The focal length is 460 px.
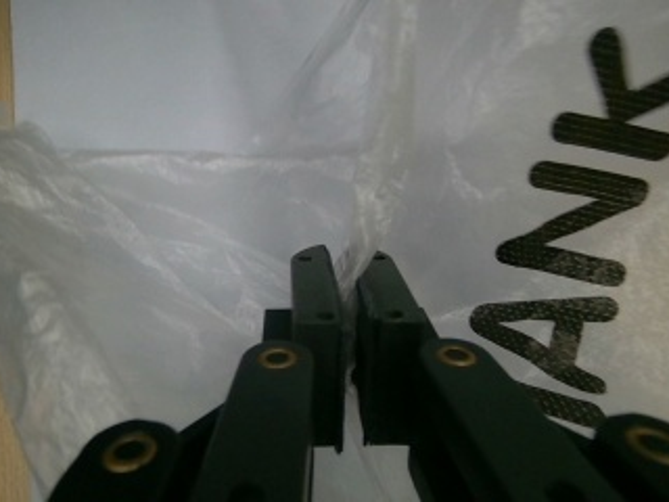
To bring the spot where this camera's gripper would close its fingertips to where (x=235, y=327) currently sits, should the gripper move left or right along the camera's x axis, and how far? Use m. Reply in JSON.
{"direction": "left", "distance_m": 0.029}

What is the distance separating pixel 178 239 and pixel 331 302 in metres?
0.081

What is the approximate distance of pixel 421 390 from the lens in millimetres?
72

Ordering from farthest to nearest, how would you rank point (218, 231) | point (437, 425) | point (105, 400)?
point (218, 231) → point (105, 400) → point (437, 425)

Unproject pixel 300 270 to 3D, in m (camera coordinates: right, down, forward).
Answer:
(-0.008, 0.004, 0.097)

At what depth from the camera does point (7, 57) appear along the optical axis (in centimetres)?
16.0

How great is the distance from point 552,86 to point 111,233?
17.0cm

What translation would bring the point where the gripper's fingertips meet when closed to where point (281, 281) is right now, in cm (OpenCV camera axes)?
(-1.7, 0.3, 2.9)

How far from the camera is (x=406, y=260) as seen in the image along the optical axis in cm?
15.6

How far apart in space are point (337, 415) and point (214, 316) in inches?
2.67

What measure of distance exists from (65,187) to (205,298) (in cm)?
6.1

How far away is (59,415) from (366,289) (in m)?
0.082

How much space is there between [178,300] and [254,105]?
0.258ft

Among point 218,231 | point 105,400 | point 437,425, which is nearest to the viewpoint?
point 437,425

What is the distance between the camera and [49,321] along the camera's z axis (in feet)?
0.396

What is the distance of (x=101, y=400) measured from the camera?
11.1cm

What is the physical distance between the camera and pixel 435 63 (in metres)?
0.181

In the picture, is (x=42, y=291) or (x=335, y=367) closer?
(x=335, y=367)

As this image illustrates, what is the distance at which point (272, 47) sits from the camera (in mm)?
171

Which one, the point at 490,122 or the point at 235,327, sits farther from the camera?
the point at 490,122

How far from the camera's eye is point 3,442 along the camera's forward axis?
0.362ft

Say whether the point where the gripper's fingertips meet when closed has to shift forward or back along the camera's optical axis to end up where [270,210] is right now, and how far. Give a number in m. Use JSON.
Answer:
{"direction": "forward", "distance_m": 0.039}

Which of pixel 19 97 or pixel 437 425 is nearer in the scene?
pixel 437 425

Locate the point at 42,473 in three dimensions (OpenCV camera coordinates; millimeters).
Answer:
(-68, 52, 100)

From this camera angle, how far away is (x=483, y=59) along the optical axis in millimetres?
180

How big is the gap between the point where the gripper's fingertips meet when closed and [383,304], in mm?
31

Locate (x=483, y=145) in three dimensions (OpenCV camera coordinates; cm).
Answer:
(5.4, -3.9, 17.1)
